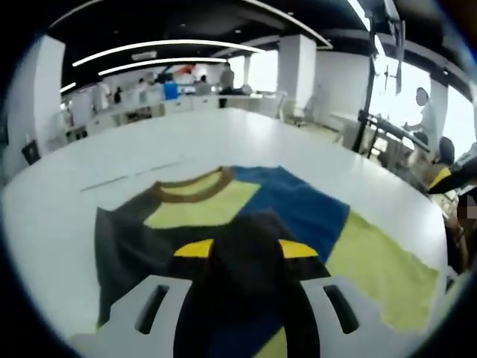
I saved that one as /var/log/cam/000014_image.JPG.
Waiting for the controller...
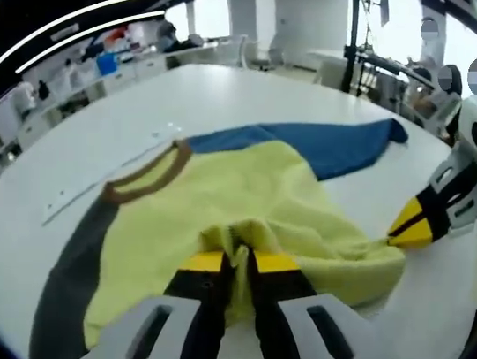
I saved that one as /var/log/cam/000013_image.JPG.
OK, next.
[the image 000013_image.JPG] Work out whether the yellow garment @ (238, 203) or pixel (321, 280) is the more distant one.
The yellow garment @ (238, 203), by depth.
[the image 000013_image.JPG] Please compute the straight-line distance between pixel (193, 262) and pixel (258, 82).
Looks like 1.8 feet.
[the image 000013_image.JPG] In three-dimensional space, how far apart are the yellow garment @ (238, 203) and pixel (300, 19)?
Around 15.7 feet, point to point.
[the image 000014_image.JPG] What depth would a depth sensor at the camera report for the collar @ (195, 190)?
Close to 0.7 feet.
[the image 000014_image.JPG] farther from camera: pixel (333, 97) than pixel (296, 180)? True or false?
true
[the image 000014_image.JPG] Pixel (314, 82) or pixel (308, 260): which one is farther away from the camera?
pixel (314, 82)
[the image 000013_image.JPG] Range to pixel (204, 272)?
0.3 feet, roughly.
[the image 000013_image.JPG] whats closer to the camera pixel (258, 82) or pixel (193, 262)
Pixel (193, 262), by the look of it.
